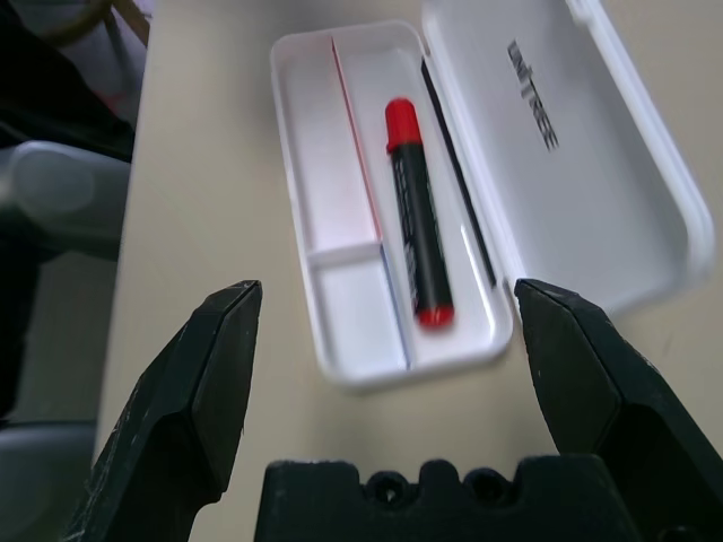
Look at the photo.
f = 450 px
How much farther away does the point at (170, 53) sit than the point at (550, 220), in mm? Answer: Something like 87mm.
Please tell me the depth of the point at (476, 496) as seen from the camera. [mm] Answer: Its depth is about 62mm.
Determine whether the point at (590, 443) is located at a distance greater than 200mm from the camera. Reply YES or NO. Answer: NO.
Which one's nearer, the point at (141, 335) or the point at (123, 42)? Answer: The point at (141, 335) is closer to the camera.
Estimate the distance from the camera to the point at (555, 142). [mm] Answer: It's 170mm away.
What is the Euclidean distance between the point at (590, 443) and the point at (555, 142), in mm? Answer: About 123mm apart.
